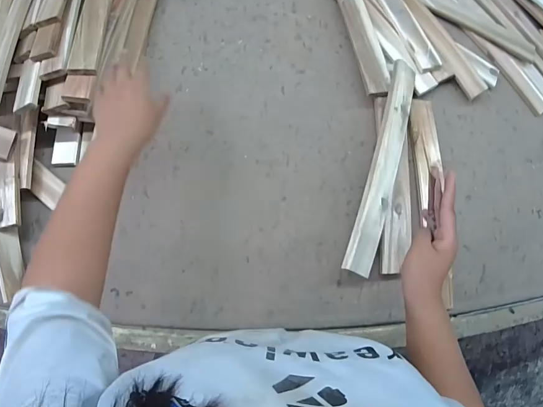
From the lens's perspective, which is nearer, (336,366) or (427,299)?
(336,366)

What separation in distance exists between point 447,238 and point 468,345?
54.50 inches

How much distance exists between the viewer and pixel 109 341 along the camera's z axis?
0.32 metres

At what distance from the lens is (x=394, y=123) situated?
0.59 meters

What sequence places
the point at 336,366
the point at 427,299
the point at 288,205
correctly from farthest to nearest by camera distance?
the point at 288,205
the point at 427,299
the point at 336,366

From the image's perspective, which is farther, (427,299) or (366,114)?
(366,114)

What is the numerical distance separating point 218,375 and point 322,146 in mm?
445

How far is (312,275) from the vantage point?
0.59 m

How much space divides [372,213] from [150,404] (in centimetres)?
41.9

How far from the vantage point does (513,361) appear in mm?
1456

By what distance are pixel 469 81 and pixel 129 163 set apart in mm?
633

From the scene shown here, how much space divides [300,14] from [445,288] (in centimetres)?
58.1

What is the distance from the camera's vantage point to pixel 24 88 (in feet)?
1.65

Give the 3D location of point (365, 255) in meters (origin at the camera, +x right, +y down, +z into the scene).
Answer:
(0.138, 0.078, 0.545)

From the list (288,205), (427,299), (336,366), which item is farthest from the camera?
(288,205)

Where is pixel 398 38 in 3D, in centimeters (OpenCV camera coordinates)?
(25.0, -31.2, 65.6)

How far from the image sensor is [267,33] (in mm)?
687

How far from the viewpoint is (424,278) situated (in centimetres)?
41.3

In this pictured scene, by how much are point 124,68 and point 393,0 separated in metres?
0.55

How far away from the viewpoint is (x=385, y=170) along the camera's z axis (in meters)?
0.57

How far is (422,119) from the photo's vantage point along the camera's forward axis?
0.65 metres

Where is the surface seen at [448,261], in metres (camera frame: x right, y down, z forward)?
(0.207, 0.070, 0.408)

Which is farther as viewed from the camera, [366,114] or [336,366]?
[366,114]
